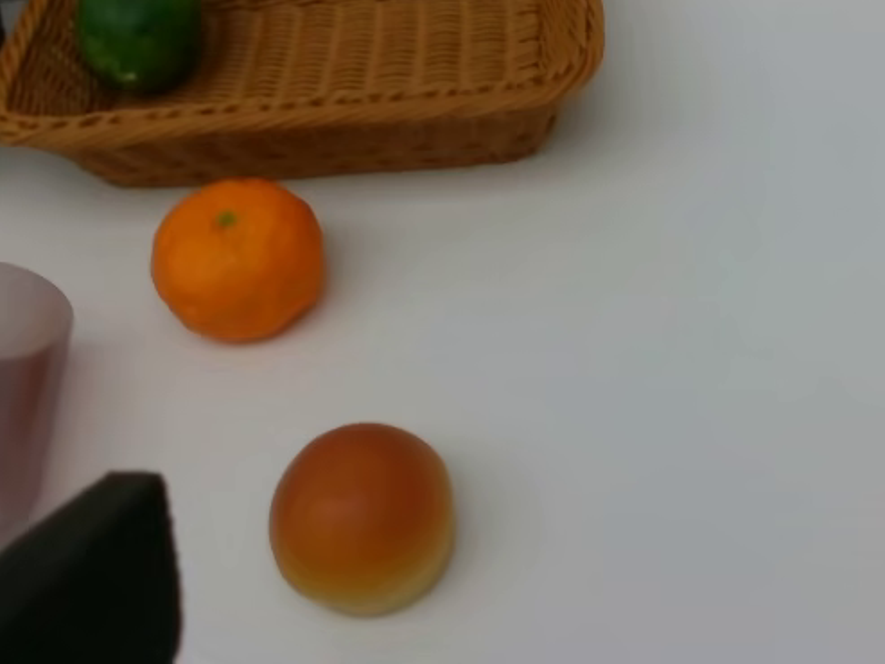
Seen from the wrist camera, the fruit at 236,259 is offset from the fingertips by five inches to the left.
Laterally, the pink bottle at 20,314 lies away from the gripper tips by nine inches to the left.
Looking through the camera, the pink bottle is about eighteen inches away.
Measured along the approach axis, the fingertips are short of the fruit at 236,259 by thirteen inches.
